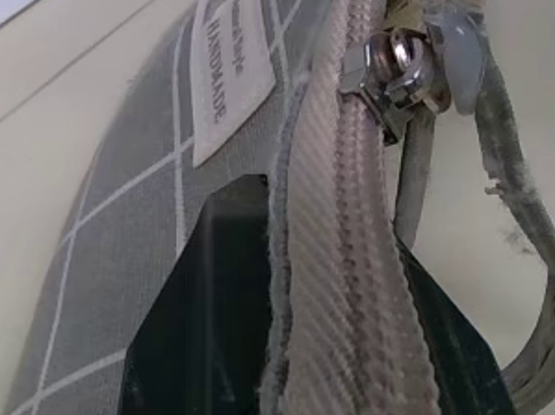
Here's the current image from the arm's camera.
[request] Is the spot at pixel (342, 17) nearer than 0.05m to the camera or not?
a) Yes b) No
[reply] b
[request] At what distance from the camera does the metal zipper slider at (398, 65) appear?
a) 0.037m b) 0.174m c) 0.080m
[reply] c
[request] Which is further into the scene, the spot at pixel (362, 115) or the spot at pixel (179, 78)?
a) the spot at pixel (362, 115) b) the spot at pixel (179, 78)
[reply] b
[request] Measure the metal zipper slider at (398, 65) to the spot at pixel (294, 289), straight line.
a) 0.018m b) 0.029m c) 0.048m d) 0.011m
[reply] b
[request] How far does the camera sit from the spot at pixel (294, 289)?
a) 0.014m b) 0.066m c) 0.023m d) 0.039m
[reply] b
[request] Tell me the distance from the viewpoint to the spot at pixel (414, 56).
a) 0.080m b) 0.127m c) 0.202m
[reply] a
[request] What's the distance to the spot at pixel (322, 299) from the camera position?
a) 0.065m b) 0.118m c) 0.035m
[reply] a
